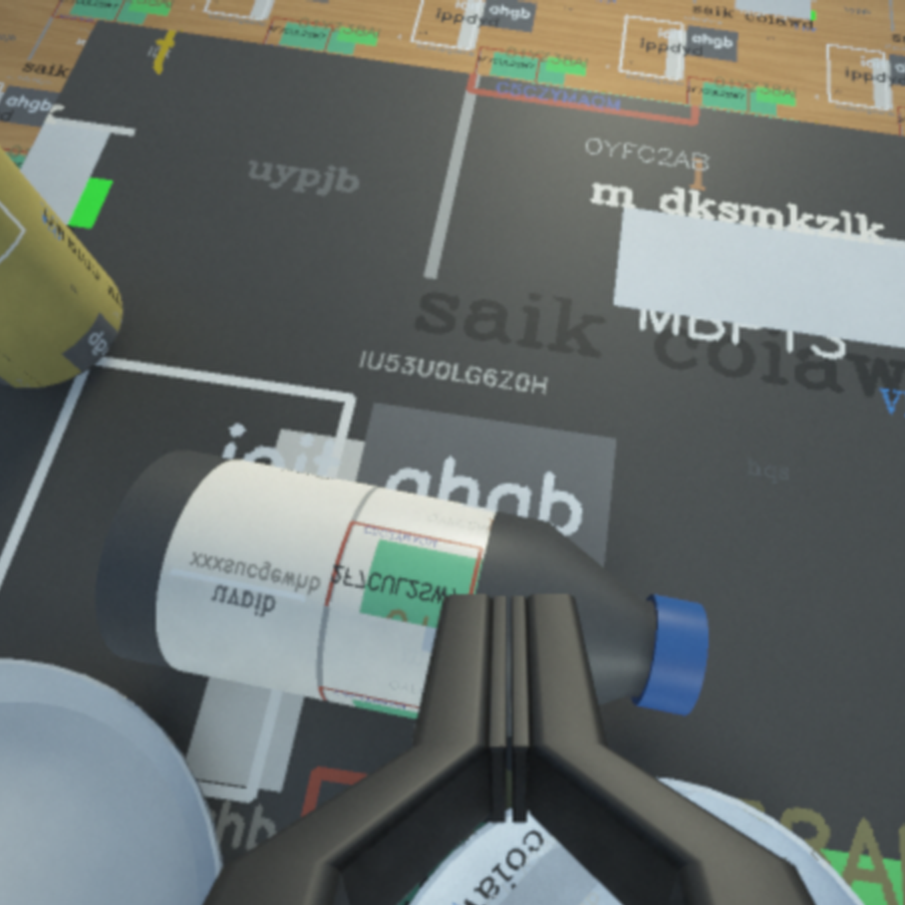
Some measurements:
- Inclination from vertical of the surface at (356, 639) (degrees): 60
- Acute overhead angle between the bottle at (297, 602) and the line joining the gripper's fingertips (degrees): 11
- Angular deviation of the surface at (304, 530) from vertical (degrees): 75
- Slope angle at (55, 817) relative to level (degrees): 0
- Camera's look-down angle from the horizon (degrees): 67
